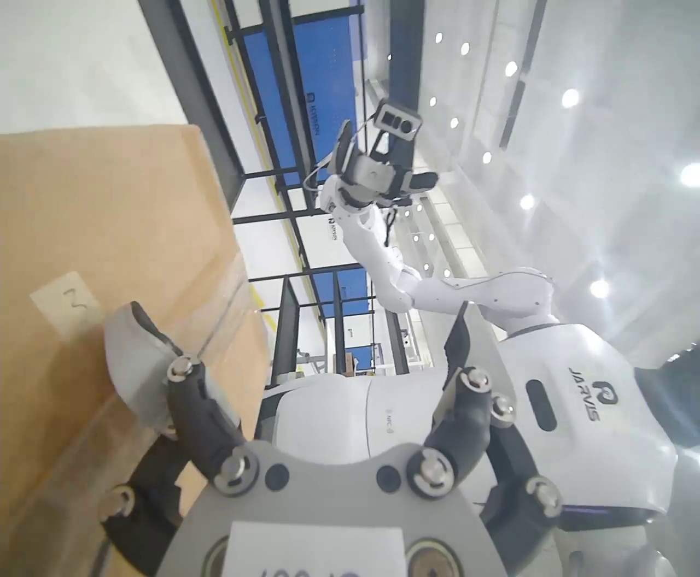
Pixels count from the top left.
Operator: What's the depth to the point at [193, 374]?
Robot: ~7.7 cm
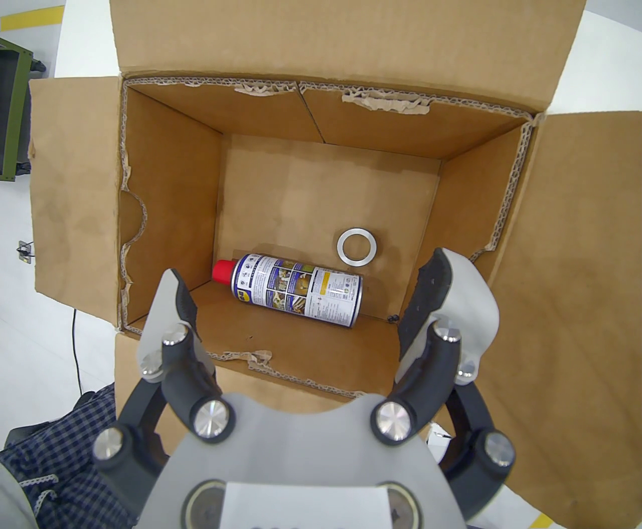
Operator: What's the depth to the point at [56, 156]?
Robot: ~20.5 cm
